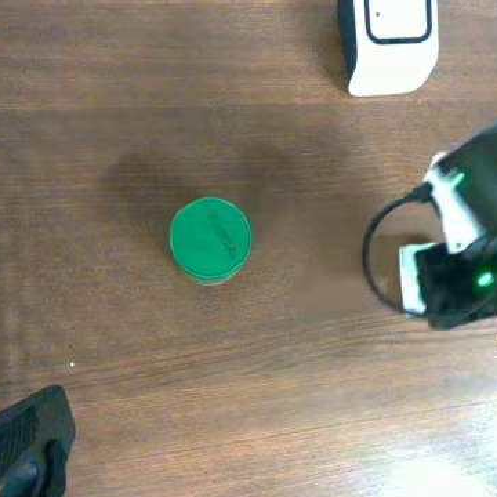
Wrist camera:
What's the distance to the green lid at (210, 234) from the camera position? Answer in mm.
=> 363 millimeters
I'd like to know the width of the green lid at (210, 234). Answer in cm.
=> 6.4 centimeters
